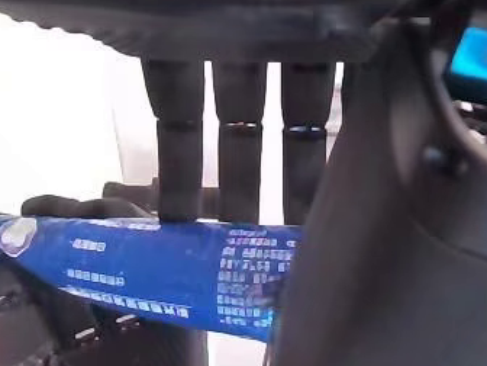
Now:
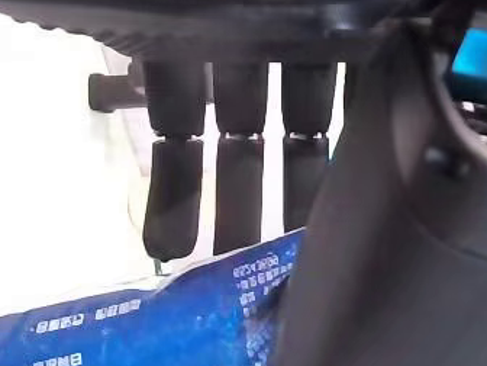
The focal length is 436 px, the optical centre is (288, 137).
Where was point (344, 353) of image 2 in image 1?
on the gripper
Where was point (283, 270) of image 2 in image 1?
on the gripper
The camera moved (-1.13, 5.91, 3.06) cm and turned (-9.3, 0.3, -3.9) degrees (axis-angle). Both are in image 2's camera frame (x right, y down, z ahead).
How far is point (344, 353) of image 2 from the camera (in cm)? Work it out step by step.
Match in image 1: it moves with the camera, so can't triangulate
Estimated depth: about 10.9 cm
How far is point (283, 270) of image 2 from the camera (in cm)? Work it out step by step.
Match in image 1: it moves with the camera, so can't triangulate
Estimated depth: about 7.7 cm
